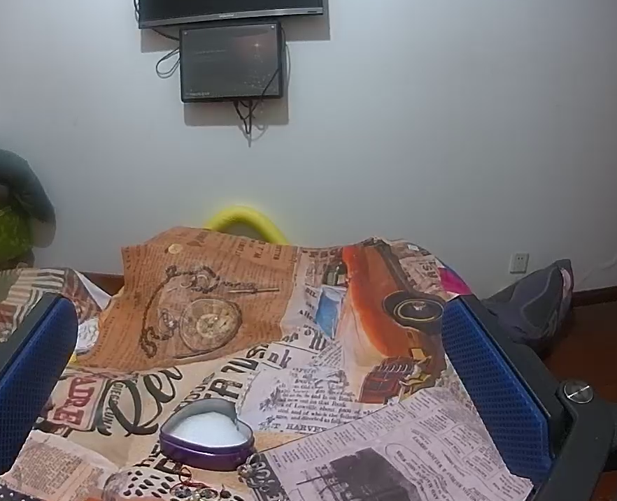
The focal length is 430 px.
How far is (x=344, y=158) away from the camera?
5.390 feet

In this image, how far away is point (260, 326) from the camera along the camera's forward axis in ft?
2.62

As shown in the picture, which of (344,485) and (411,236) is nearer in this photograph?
(344,485)

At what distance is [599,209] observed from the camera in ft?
5.53

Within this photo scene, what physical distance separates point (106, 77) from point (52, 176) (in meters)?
0.53

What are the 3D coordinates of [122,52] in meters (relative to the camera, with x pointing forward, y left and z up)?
(1.512, 0.757, 0.796)

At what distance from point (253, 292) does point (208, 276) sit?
10.5 cm

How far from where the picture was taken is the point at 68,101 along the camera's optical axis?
1577 millimetres

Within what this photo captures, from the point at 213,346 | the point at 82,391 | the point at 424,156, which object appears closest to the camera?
the point at 82,391

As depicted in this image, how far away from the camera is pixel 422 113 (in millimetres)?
1573

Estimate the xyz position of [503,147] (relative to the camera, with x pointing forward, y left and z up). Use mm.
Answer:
(1606, -806, 389)

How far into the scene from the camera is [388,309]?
0.91 metres

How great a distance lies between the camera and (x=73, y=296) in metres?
1.14

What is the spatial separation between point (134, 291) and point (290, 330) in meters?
0.37

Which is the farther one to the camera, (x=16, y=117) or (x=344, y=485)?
(x=16, y=117)

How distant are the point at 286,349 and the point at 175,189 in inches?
47.22

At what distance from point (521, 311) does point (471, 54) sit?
1000mm

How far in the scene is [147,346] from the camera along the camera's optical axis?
0.80 m

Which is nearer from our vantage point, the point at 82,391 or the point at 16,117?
the point at 82,391

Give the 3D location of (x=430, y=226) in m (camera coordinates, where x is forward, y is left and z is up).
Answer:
(1.726, -0.501, 0.089)

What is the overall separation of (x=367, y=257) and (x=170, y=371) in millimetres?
580

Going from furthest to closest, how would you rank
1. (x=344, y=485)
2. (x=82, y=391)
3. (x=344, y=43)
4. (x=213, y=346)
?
(x=344, y=43) > (x=213, y=346) > (x=82, y=391) > (x=344, y=485)

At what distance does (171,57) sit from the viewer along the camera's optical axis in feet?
4.99
